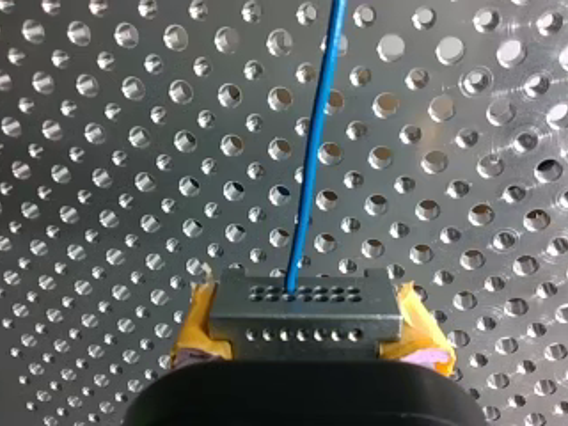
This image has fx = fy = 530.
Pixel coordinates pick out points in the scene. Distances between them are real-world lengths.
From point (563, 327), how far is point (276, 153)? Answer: approximately 5 in
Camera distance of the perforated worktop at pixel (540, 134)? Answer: approximately 7 in
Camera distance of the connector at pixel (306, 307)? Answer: approximately 5 in
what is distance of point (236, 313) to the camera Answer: approximately 4 in
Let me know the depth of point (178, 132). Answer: approximately 9 in
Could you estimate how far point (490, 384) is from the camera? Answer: approximately 9 in
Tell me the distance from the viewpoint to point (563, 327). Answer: approximately 9 in
